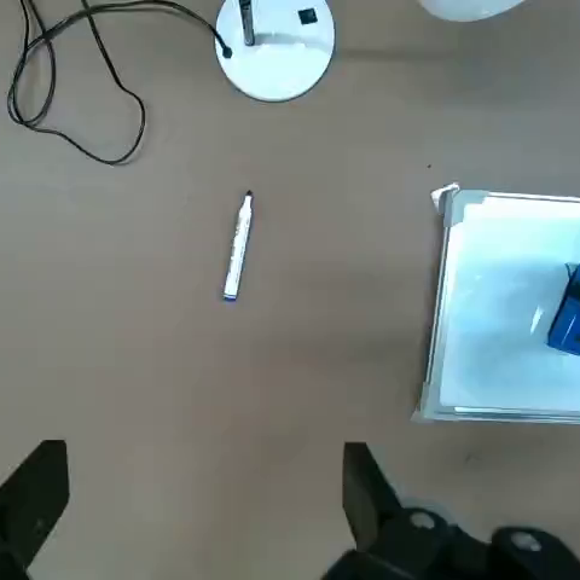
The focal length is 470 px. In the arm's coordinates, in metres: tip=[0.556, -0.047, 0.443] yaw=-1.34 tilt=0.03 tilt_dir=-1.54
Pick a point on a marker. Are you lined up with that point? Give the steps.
Marker: pixel (245, 212)
Where the gripper would land: (220, 290)
Error right in the picture ~ 0.032 m
Error up in the picture ~ 0.096 m
Picture right, in the arm's axes = (cos(yaw), sin(yaw)) = (cos(-1.34), sin(-1.34)) = (0.229, -0.973)
Picture up, in the arm's axes = (-sin(yaw), cos(yaw)) = (0.973, 0.229)
Move = error right * picture right + error up * picture up = 0.032 * (0.229, -0.973) + 0.096 * (0.973, 0.229) = (0.101, -0.009) m
New position = tip + move = (0.556, -0.047) + (0.101, -0.009) = (0.657, -0.056) m
Length of the move = sqrt(0.101**2 + (-0.009)**2) = 0.101 m
Lined up (within 0.02 m)? 0.101 >= 0.02, so no
